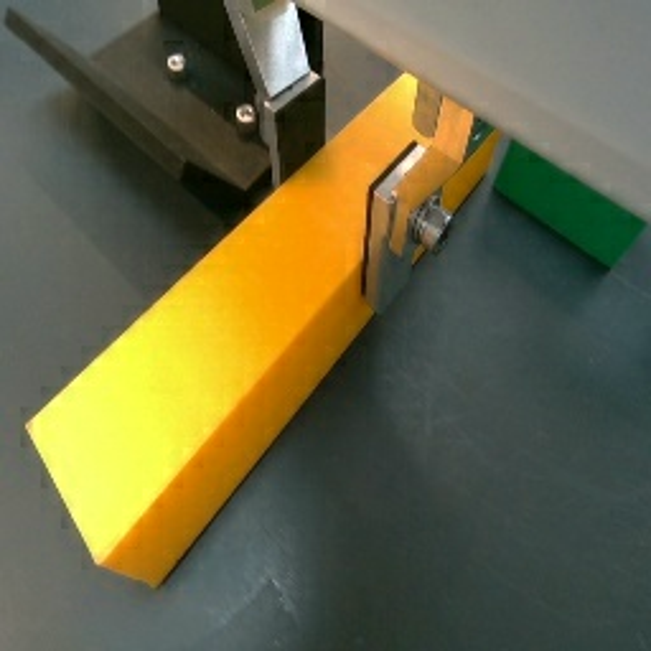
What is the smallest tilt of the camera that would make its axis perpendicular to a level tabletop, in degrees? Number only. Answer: 31
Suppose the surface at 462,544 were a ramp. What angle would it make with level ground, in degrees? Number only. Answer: 0
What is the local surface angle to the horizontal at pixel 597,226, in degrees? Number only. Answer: 89
